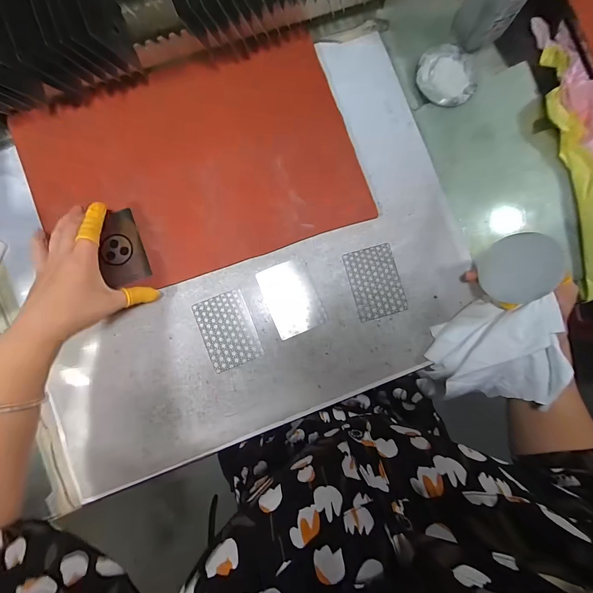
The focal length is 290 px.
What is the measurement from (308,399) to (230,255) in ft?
0.655

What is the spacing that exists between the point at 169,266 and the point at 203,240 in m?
0.052

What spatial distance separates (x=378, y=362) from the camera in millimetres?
358

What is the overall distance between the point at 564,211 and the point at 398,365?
0.314 meters

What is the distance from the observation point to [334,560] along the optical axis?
17.6 cm

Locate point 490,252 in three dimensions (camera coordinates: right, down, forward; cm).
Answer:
(23.3, -5.3, 34.8)

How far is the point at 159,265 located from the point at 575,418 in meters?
0.515

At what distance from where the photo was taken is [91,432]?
336 mm

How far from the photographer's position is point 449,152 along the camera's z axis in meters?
0.393

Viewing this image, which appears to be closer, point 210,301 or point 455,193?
point 210,301

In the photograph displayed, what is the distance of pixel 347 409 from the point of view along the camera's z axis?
1.363ft

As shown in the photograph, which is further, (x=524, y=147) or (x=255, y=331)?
(x=524, y=147)

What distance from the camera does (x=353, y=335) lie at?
1.168 feet

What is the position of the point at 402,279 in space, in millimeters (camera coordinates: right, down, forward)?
(133, -21, 365)

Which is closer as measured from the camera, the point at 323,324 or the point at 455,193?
the point at 323,324

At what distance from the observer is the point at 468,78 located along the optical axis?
1.289 ft

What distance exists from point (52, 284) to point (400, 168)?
41.2 centimetres

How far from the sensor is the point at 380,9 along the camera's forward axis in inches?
15.36

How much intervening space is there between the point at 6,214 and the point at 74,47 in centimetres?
21.3

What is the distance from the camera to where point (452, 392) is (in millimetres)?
371

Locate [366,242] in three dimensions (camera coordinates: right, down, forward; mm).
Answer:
(89, -68, 367)
